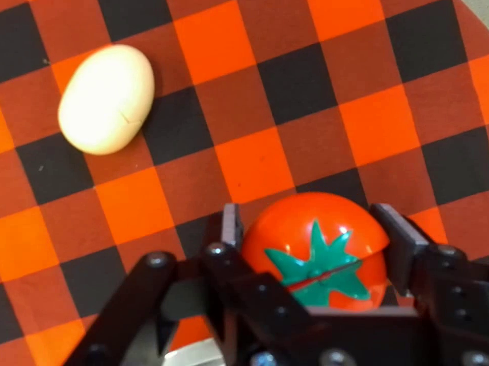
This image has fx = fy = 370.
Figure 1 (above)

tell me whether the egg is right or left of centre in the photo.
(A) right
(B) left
B
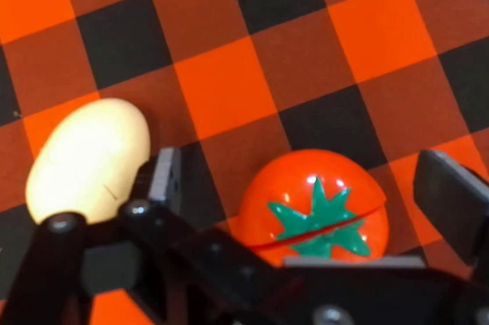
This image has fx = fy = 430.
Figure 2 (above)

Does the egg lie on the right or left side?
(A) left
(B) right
A
